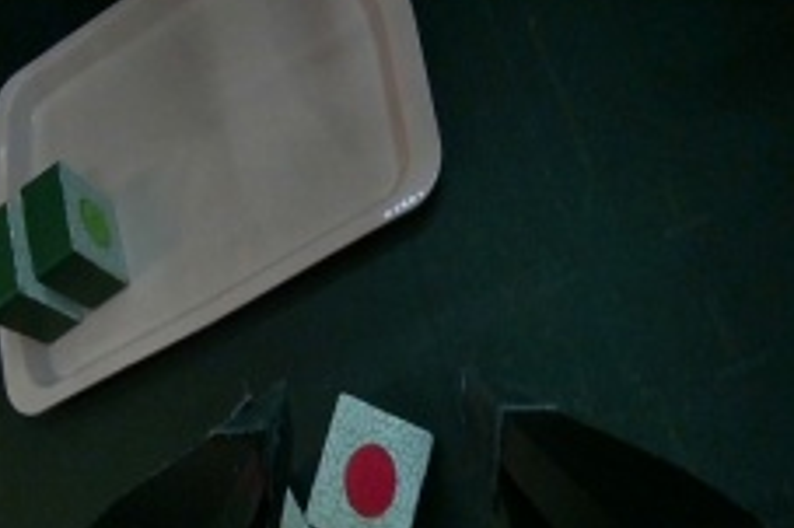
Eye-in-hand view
### which direction does the plate @ (257, 106) need to be dragged to reach the green cube @ (71, 229), right or left?
left

### On the screen, to get to the plate @ (257, 106), which vertical direction does the green cube @ (71, 229) need to take?
up

### Is the green cube @ (71, 229) skinnier than 1.8 centimeters? Reply YES or NO.
NO

